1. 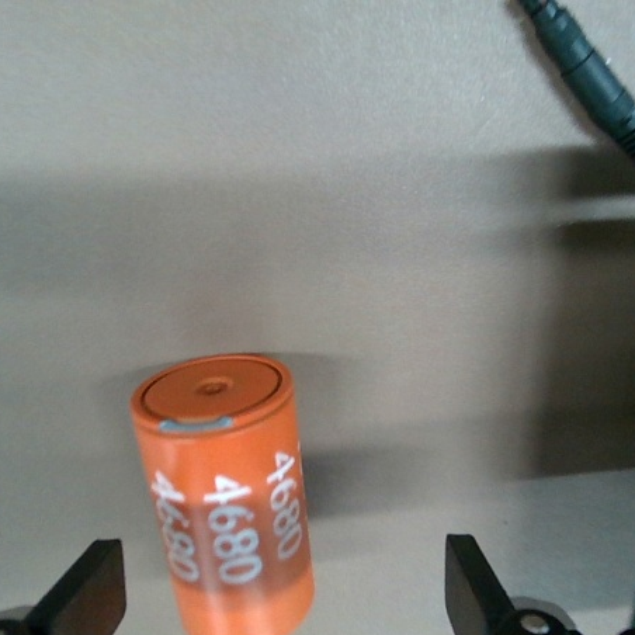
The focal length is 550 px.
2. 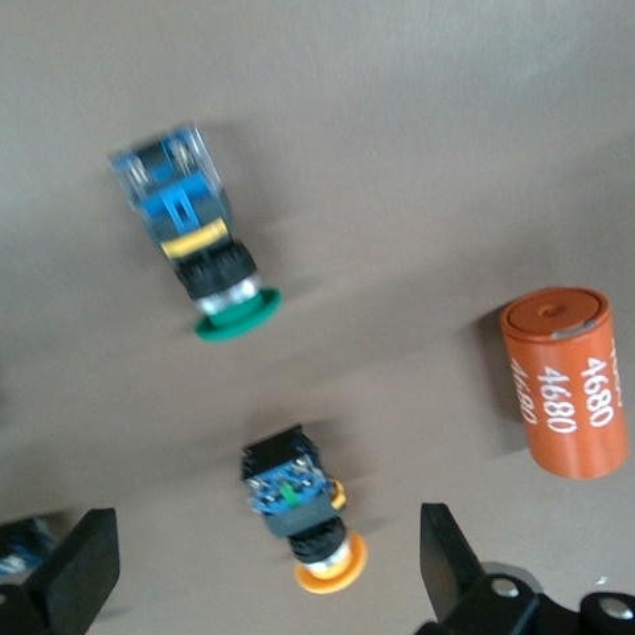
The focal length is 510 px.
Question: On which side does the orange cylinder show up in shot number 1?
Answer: left

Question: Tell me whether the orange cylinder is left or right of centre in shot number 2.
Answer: right

